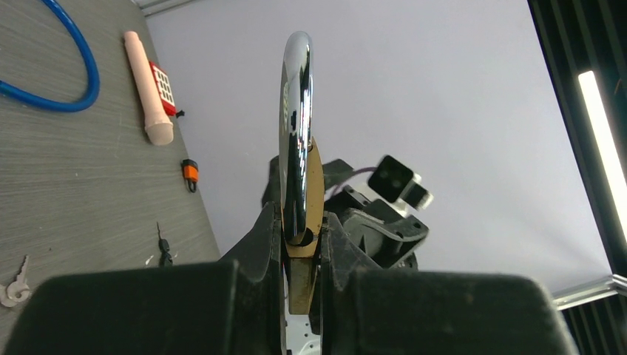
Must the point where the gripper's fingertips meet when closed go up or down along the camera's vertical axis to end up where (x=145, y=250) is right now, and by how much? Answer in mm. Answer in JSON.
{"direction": "down", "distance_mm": 92}

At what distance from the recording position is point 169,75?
0.813 meters

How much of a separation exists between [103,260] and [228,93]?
0.525 metres

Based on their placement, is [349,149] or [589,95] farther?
[589,95]

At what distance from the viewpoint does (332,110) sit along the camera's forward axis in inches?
31.77

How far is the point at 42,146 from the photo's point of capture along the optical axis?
0.361m

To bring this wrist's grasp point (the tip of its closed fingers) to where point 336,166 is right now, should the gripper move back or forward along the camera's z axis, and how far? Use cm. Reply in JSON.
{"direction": "forward", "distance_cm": 17.7}

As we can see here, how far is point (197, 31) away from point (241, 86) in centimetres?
17.9

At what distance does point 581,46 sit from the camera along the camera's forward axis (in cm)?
195.4

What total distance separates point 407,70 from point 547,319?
0.846 metres

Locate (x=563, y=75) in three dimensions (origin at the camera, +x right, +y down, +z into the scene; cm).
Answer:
(167.4, -68.8, 212.0)

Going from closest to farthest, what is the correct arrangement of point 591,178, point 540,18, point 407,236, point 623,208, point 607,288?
point 407,236, point 607,288, point 623,208, point 591,178, point 540,18

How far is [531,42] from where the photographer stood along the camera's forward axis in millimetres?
791

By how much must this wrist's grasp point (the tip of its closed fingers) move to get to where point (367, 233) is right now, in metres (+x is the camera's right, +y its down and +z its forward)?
(0.041, 0.020, 0.072)

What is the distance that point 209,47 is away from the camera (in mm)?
809

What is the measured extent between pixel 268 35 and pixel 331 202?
0.639m

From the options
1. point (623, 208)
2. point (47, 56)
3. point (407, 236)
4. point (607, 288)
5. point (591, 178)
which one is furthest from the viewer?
point (591, 178)

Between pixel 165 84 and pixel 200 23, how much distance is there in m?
0.235

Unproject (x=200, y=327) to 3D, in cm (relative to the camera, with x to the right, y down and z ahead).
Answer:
(-1.1, 1.5, 3.1)

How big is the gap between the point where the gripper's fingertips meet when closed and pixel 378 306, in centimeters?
11.6

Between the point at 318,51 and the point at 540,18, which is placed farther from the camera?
the point at 540,18

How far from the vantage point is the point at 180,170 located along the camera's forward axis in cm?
69.8

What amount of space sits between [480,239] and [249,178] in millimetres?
606

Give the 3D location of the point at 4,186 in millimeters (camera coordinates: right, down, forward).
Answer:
(-297, 8, 304)

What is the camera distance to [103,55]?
543 millimetres

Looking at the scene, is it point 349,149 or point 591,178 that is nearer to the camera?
point 349,149

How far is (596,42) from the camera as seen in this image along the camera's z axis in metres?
1.856
